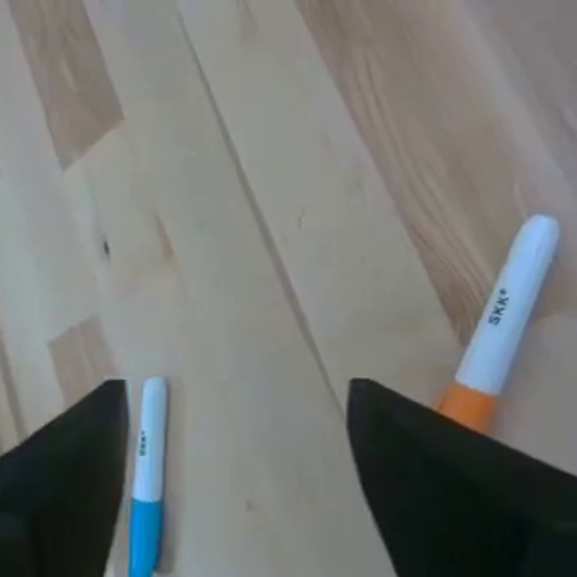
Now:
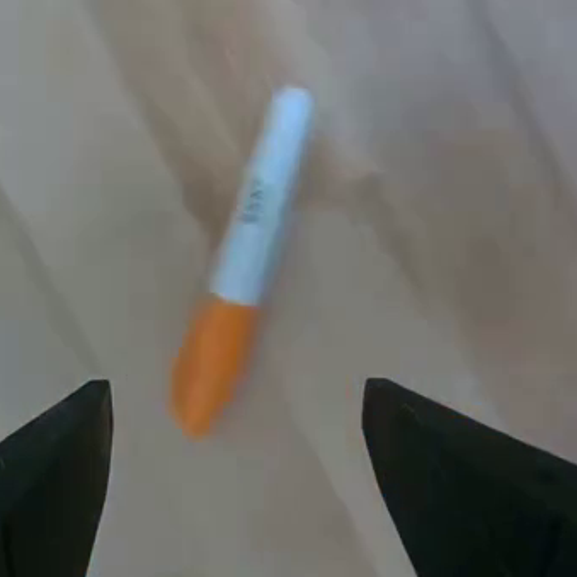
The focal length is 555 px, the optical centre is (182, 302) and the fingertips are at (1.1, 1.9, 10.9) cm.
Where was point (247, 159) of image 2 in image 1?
[496, 273]
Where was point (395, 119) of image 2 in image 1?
out of view
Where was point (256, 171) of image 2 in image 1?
[503, 282]
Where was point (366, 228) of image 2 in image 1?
out of view
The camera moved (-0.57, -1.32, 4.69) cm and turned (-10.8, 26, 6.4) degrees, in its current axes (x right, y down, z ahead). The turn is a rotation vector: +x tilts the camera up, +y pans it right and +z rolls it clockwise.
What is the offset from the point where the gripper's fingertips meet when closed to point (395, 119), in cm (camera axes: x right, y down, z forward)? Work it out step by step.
Match in image 1: out of view, so can't triangulate
Depth: about 12.6 cm
Right of the camera = (x - centre x) * depth / focal length = (395 - 182) * 12.6 / 555 = 4.8 cm
Down from the camera = (y - centre y) * depth / focal length = (119 - 302) * 12.6 / 555 = -4.2 cm
Offset = (right, down, depth) - fingertips = (4.8, -4.2, 12.6) - (1.1, 1.9, 10.9) = (3.7, -6.1, 1.7) cm
Between the fingers? no
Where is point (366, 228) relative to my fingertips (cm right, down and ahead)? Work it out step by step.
Match in image 1: out of view, so can't triangulate
Depth: about 13.1 cm
Right of the camera = (x - centre x) * depth / focal length = (366 - 182) * 13.1 / 555 = 4.3 cm
Down from the camera = (y - centre y) * depth / focal length = (228 - 302) * 13.1 / 555 = -1.7 cm
Offset = (right, down, depth) - fingertips = (4.3, -1.7, 13.1) - (1.1, 1.9, 10.9) = (3.2, -3.6, 2.2) cm
Between the fingers? no
